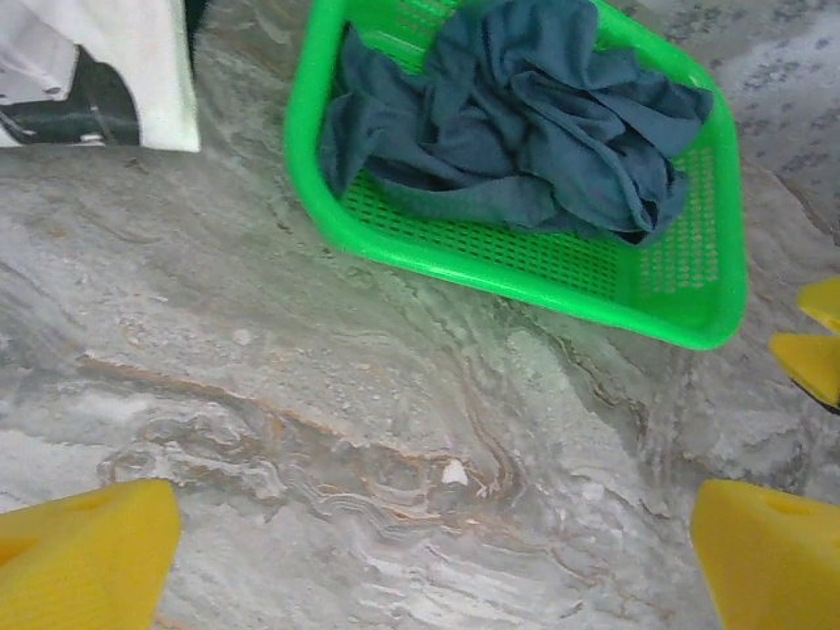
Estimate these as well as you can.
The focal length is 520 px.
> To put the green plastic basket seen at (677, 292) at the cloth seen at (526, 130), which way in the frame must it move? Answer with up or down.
up
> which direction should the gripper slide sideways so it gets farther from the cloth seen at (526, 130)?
left
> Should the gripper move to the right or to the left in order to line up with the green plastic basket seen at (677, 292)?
right
